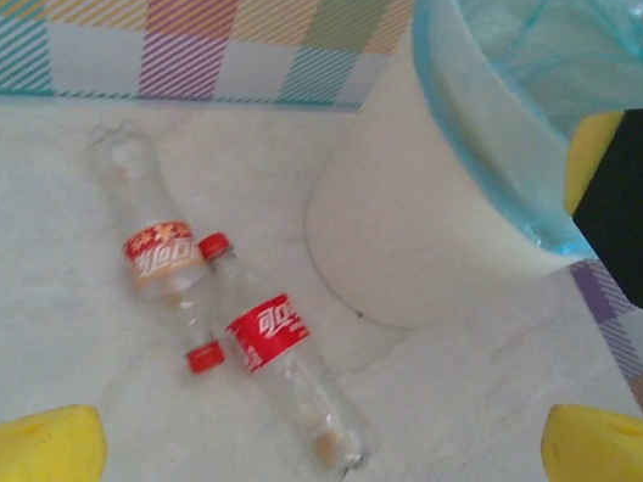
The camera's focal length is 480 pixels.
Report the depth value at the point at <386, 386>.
0.493 metres
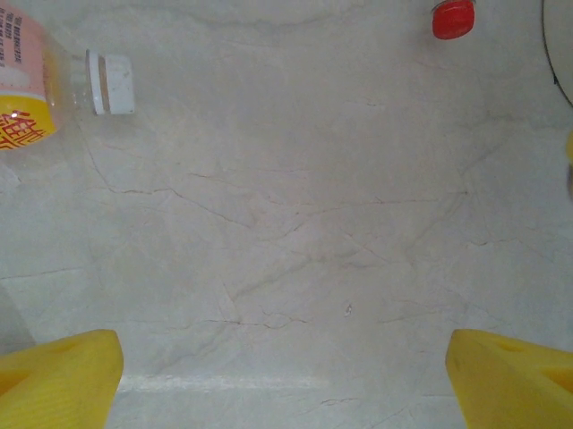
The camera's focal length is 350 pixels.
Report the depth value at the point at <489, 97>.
0.336 metres
